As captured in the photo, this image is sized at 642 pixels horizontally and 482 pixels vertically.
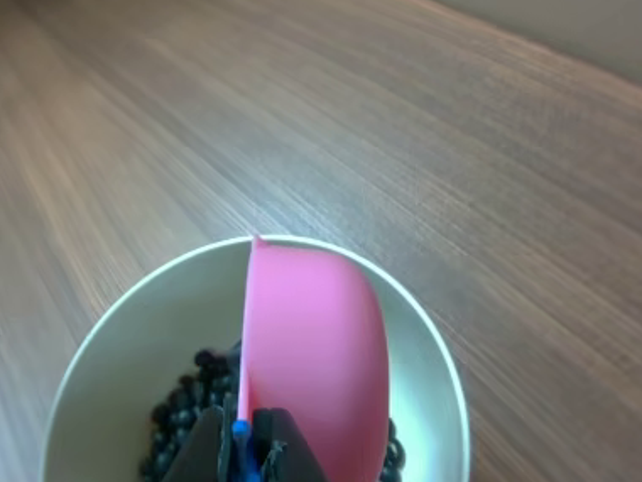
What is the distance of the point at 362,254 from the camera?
35.5 cm

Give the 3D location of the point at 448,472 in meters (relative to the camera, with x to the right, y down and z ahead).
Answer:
(0.043, 0.080, 0.197)

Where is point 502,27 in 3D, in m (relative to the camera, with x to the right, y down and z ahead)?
(0.138, -0.164, 0.440)

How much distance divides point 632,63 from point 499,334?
21.0 centimetres

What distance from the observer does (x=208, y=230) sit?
1.291 ft

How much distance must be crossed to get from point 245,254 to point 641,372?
0.198 metres

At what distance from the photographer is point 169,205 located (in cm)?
41.7

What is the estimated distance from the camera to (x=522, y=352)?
11.85 inches

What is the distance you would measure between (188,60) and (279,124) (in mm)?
151

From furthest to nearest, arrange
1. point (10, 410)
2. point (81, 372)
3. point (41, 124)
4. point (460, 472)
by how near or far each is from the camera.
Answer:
point (41, 124) > point (10, 410) > point (81, 372) > point (460, 472)

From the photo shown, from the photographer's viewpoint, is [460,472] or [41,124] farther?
[41,124]

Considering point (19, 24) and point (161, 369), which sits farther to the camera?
point (19, 24)

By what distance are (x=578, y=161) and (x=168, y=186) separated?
28.9cm

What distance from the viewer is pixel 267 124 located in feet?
1.452

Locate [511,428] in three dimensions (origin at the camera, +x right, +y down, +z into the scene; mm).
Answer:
(91, 91, 282)

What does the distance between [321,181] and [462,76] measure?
0.438ft

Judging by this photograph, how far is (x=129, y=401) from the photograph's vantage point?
10.09 inches

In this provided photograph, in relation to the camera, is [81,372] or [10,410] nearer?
[81,372]

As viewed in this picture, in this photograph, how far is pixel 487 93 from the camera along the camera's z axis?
1.335 feet

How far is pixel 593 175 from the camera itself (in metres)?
0.351

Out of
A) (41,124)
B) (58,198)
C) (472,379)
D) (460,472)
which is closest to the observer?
(460,472)

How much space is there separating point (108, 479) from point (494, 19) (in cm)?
42.0

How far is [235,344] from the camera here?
28.7cm
